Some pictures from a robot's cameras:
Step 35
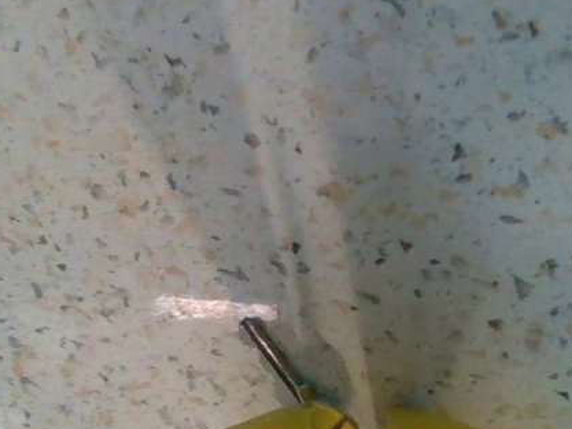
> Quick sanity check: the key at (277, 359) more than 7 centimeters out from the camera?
Yes
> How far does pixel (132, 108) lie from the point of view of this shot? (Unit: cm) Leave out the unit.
8.5
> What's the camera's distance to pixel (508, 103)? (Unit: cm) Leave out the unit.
6.6
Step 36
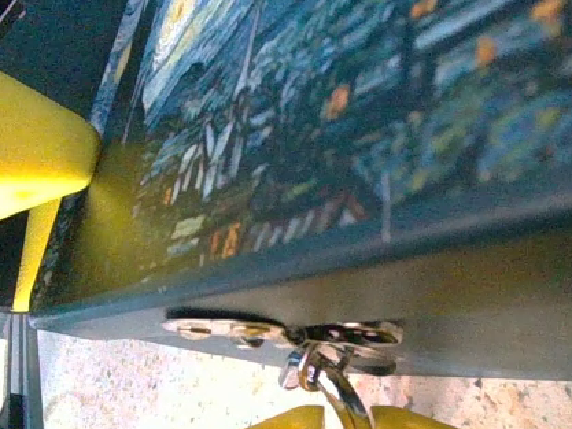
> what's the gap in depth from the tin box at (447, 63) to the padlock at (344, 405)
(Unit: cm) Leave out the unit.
5.1
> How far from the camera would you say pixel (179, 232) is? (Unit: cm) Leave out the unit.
6.6
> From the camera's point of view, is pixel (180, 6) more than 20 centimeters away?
No
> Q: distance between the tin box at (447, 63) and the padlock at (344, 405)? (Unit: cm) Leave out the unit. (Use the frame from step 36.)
6.6
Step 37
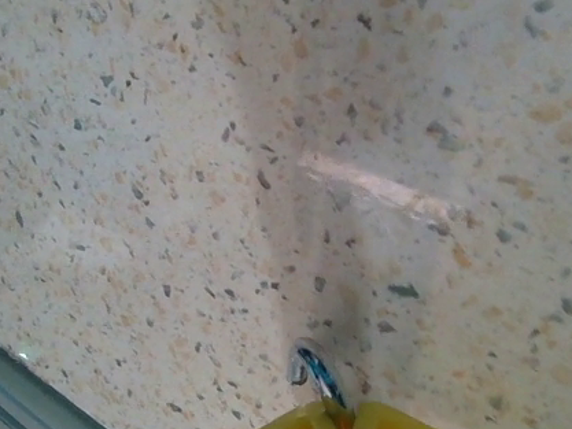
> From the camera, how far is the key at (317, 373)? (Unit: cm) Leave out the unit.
10.8
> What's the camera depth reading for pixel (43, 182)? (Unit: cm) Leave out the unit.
15.3
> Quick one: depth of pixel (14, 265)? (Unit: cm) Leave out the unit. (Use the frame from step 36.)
18.6
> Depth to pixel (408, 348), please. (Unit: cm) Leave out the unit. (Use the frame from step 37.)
9.6
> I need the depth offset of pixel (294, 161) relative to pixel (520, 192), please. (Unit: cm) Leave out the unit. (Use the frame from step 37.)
2.3
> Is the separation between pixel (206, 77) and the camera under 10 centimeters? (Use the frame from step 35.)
Yes
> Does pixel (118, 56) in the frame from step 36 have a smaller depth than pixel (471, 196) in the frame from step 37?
No
